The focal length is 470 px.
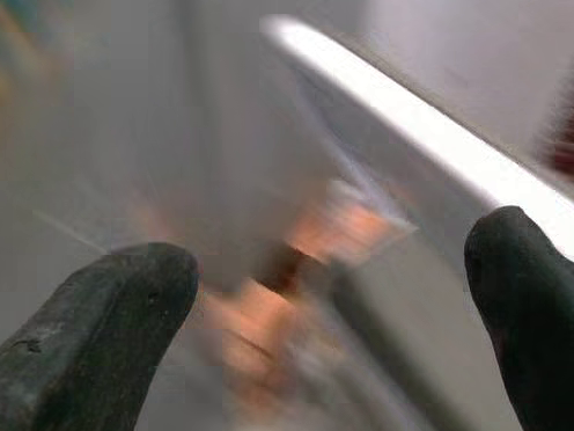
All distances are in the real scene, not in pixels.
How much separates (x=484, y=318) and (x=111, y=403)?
7.1 cm

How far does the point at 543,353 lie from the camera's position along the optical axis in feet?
0.238

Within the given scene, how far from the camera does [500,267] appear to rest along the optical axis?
8.5 centimetres

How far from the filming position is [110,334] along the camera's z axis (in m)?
0.068

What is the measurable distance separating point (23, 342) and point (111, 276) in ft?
0.055

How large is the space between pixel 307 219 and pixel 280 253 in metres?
0.089

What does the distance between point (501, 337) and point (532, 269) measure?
17 millimetres

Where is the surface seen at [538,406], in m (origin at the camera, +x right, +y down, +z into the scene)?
(0.041, 0.031, 0.074)

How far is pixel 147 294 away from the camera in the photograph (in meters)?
0.082

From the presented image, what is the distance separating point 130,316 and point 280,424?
0.898 meters

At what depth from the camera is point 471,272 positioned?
0.098 metres

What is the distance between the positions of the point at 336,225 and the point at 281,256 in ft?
0.434

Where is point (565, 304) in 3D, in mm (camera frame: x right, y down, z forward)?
(41, 13, 67)

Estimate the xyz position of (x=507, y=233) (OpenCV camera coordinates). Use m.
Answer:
(0.042, 0.003, 0.087)

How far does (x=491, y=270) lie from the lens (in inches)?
3.48

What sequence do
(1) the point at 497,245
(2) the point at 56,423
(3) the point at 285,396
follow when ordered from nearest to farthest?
(2) the point at 56,423 → (1) the point at 497,245 → (3) the point at 285,396

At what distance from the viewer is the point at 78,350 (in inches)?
2.42

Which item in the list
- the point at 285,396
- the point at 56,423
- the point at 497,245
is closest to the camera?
the point at 56,423

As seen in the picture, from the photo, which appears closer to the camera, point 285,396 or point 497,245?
point 497,245

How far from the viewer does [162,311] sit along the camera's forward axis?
88 millimetres

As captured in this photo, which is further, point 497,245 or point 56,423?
point 497,245

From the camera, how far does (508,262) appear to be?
8.3 cm
